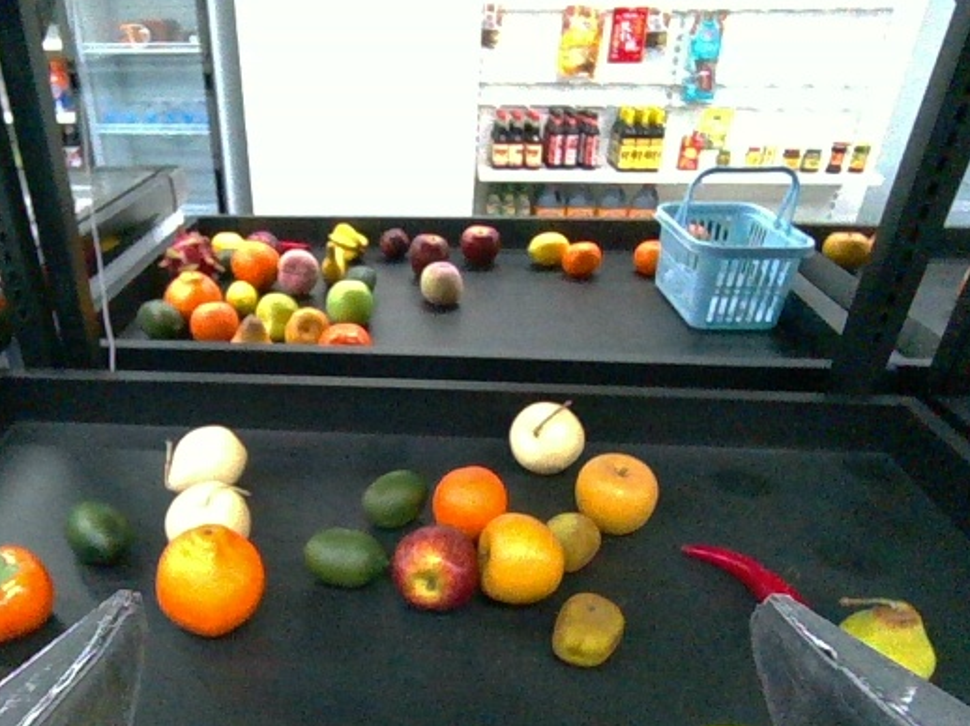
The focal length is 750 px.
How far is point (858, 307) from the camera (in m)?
0.921
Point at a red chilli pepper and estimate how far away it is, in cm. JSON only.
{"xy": [746, 567], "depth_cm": 73.0}
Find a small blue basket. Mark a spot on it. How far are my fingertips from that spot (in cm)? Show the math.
Where the fingertips would meet: pixel (440, 621), depth ~ 10.0 cm
Small blue basket: pixel (725, 277), depth ~ 130.1 cm
Forward = object depth - fingertip depth = 130.1 - 10.0 = 120.1 cm
Right of the fingertips ~ 59.6 cm
Down from the fingertips ~ -33.3 cm
Total distance = sqrt(forward**2 + right**2 + down**2) = sqrt(120.1**2 + 59.6**2 + (-33.3)**2) = 138.1 cm
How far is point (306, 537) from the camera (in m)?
0.802
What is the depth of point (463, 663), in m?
0.649
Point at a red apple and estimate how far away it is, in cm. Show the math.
Pixel: (433, 562)
Opposite edges: (392, 567), (478, 567)
Apparent size = 478 - 392 = 86 px
Real size ~ 7.9 cm
Depth = focal length * real size / apparent size = 750 * 7.9 / 86 = 68.9 cm
